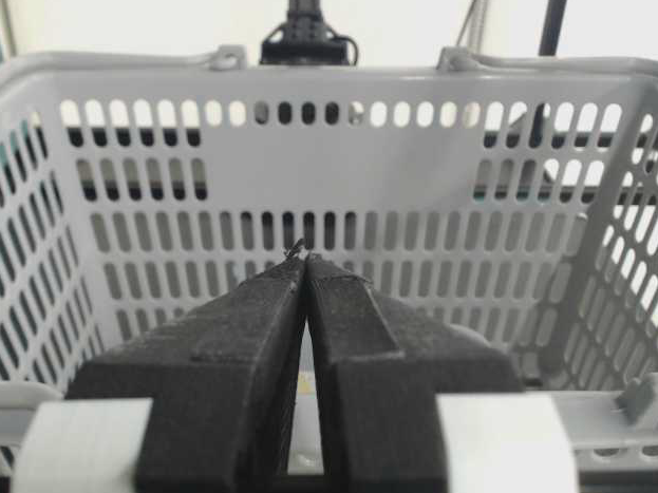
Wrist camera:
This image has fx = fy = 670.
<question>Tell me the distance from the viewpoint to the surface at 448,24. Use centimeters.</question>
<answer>Somewhere near 115.5 centimeters.</answer>
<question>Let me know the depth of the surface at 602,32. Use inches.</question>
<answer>It's 48.4 inches away.</answer>
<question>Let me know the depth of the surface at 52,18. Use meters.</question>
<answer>Estimated at 1.170 meters.</answer>
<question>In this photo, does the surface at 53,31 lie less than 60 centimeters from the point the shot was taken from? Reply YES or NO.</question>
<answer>NO</answer>
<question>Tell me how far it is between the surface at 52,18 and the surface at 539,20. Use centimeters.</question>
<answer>It's about 85.1 centimeters.</answer>
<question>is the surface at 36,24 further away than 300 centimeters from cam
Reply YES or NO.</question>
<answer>NO</answer>
